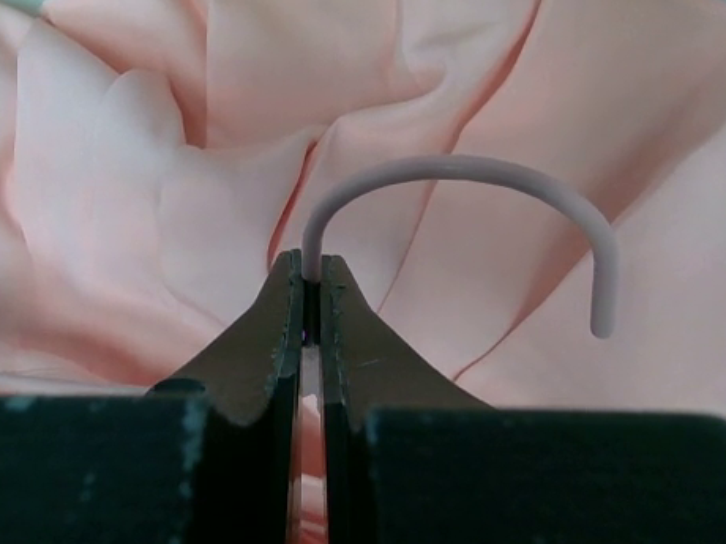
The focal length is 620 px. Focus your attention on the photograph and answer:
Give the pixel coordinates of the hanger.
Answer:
[458, 163]

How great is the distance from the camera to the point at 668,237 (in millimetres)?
238

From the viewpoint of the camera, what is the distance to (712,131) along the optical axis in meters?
0.239

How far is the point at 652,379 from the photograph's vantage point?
23.5cm

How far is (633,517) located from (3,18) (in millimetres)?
350

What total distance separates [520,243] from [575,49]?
0.084 m

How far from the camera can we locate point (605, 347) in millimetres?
236

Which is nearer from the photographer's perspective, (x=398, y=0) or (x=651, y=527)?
(x=651, y=527)

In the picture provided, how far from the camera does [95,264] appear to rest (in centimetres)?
29.3

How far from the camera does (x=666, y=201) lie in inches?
9.31

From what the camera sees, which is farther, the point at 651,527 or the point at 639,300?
the point at 639,300

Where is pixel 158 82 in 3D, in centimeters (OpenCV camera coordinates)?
(-9.3, -8.6, 27.1)

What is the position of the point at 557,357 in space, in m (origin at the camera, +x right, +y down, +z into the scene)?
(0.073, 0.032, 0.241)

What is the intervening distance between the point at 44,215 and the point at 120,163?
65 millimetres

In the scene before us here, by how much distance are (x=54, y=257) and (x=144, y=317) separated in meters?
0.061

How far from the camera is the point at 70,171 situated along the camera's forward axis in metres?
0.282

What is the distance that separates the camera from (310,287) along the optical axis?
0.133m

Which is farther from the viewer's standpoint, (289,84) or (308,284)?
(289,84)
